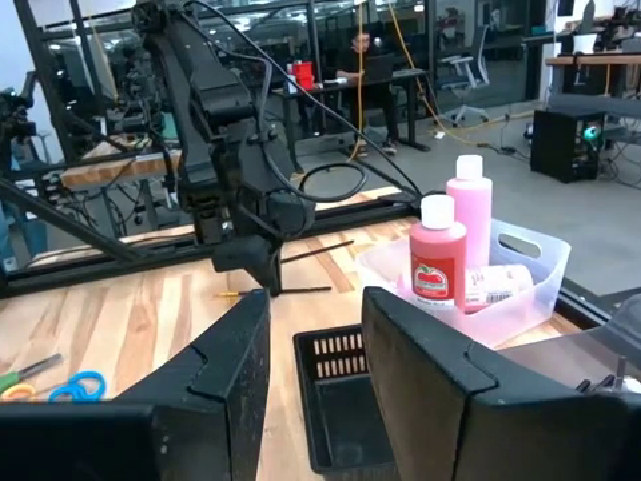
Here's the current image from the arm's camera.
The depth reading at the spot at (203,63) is 0.53 meters.
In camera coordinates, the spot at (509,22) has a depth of 4.62 meters.
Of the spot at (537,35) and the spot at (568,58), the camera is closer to the spot at (568,58).
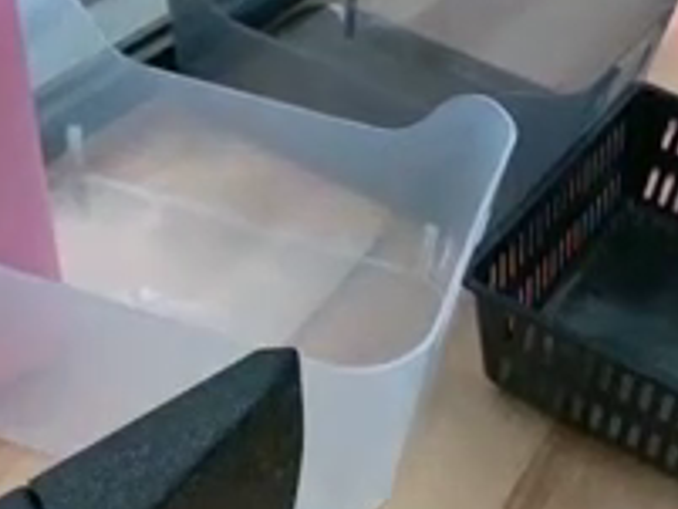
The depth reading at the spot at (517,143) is 0.38 meters.
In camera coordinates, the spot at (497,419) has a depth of 0.37 meters.
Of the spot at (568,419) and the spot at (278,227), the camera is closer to the spot at (568,419).
